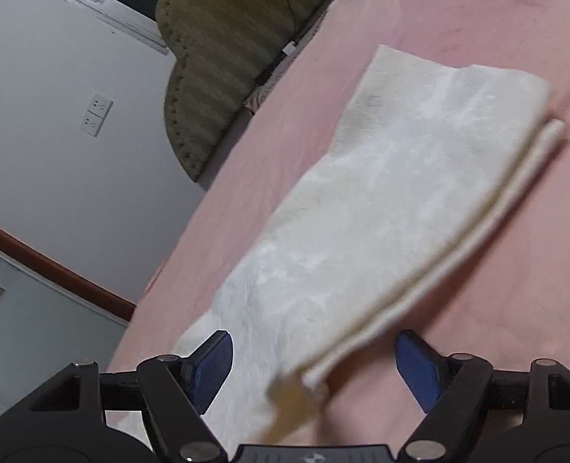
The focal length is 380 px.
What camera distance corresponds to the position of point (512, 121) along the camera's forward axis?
0.393ft

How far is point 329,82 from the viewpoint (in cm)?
41.0

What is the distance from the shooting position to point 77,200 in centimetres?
155.0

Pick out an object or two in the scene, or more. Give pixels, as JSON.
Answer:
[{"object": "pants", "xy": [396, 192]}]

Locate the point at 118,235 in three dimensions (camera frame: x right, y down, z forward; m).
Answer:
(-0.758, 0.008, 1.632)

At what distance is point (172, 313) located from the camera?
0.535m

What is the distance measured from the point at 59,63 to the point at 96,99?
25.3cm

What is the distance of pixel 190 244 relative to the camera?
2.166 feet

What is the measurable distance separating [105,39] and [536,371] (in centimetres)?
168.6

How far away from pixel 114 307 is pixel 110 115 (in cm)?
89.2

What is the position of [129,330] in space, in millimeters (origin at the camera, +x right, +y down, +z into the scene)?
(-374, 228, 840)

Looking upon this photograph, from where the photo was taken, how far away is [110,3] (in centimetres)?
126.4

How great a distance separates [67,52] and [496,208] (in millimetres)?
1720

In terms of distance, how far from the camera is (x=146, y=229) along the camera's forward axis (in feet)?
5.376

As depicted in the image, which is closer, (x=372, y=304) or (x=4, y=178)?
(x=372, y=304)

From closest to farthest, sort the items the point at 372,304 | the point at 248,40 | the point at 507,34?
the point at 372,304
the point at 507,34
the point at 248,40

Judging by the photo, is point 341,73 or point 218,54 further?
point 218,54

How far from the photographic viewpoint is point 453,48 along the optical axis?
0.220 m
